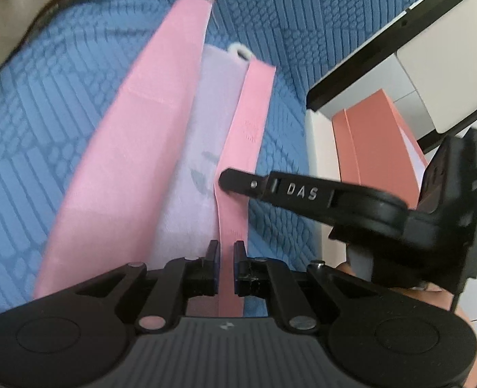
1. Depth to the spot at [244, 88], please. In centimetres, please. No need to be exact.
Somewhere near 30 cm.
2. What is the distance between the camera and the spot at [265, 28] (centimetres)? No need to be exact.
Its depth is about 33 cm.
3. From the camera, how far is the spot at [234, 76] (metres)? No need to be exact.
The camera is 0.30 m from the spot at [234, 76].
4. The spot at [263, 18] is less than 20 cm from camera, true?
No
